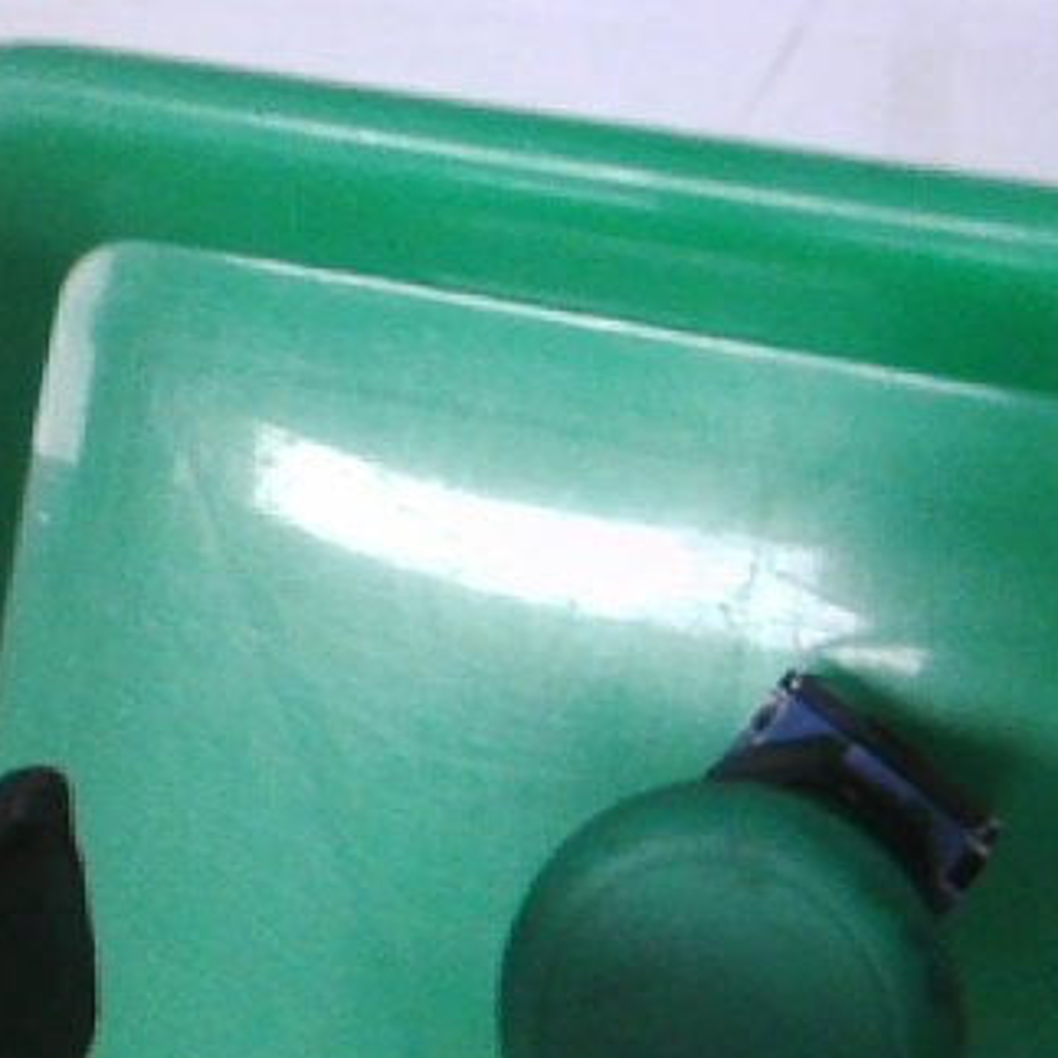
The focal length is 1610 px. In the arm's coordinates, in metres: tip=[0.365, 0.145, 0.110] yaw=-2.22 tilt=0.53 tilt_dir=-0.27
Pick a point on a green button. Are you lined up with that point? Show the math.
Green button: at (732, 994)
Spot straight below the gripper: (689, 847)
Gap right in the image: about 0.003 m
Gap up in the image: about -0.012 m
Image right, in the arm's axes = (cos(yaw), sin(yaw)) = (cos(-2.22), sin(-2.22)) = (-0.605, -0.797)
Image up, in the arm's axes = (-sin(yaw), cos(yaw)) = (0.797, -0.605)
Move = gap right * image right + gap up * image up = 0.003 * (-0.605, -0.797) + (-0.012) * (0.797, -0.605) = (-0.011, 0.005) m
New position = tip + move = (0.365, 0.145) + (-0.011, 0.005) = (0.354, 0.150) m
Length of the move = sqrt((-0.011)^2 + 0.005^2) = 0.012 m
Lined up (within 0.02 m)? 0.012 < 0.02, so yes
